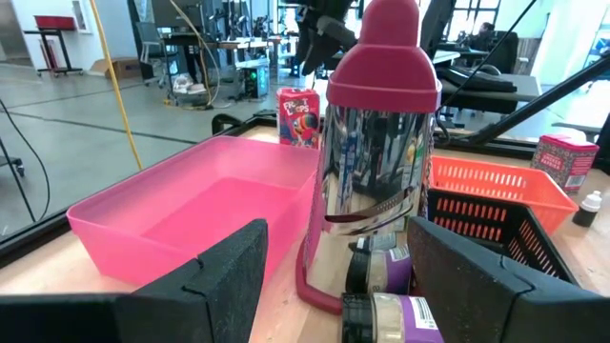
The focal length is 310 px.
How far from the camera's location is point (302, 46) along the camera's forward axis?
544 mm

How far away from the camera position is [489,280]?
0.212ft

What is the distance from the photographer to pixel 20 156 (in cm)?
249.5

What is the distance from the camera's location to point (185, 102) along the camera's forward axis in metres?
4.154

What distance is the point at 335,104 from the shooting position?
215 millimetres

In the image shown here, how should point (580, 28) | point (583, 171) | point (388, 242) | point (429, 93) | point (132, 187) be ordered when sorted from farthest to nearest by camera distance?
1. point (580, 28)
2. point (583, 171)
3. point (132, 187)
4. point (388, 242)
5. point (429, 93)

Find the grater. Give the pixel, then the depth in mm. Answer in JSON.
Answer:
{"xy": [376, 162], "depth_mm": 218}

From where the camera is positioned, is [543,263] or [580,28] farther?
[580,28]

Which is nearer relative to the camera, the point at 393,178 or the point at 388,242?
the point at 393,178

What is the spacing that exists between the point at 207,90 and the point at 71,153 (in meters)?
1.850

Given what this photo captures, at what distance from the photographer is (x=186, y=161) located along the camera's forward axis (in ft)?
1.387

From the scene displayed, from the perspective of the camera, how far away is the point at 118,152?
261.7 cm

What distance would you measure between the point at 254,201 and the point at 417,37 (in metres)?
0.308

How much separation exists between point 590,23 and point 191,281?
4706 millimetres

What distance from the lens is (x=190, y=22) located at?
334.6cm

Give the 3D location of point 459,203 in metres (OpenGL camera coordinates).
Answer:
(0.176, -0.033, -0.355)

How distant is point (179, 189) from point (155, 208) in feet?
0.145

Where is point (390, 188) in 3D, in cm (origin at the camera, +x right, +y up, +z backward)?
(6.0, -1.0, -22.4)
